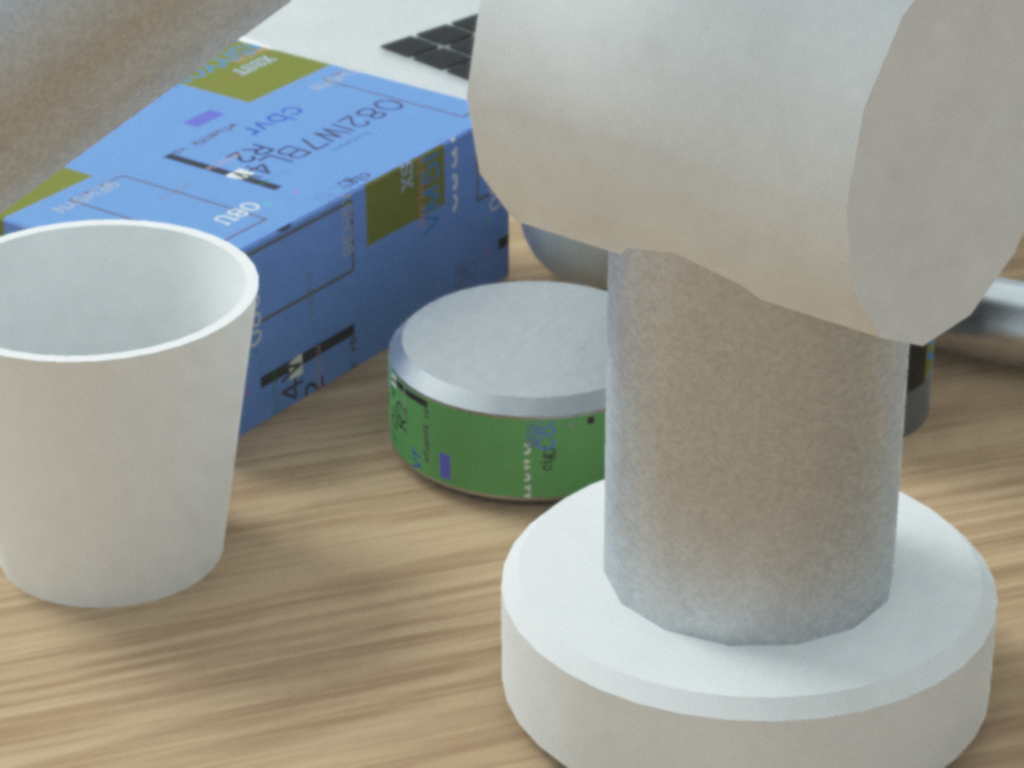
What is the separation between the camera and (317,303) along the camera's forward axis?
2.847ft

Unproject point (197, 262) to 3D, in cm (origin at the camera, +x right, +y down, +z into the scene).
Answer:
(-8.7, -3.4, 78.9)

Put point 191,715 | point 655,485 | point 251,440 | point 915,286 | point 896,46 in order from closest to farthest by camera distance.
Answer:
1. point 896,46
2. point 915,286
3. point 655,485
4. point 191,715
5. point 251,440

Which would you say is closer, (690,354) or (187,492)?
(690,354)

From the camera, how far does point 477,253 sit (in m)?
0.934

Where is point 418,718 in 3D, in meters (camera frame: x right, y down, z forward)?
(-0.024, 0.085, 0.720)

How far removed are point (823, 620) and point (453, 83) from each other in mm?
440

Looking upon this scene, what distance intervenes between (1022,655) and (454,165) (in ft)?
0.866

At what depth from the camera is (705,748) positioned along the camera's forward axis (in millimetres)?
669

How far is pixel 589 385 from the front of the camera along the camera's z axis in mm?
807

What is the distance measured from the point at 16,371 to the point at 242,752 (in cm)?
11.3

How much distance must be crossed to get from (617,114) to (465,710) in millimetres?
175

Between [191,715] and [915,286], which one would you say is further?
[191,715]

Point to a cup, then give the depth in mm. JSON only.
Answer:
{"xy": [118, 423], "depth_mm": 732}

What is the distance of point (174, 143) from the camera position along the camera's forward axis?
90.2 centimetres

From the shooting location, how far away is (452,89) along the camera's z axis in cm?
107.5

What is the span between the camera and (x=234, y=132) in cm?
91.0

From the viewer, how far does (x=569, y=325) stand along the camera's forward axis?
84.1 cm
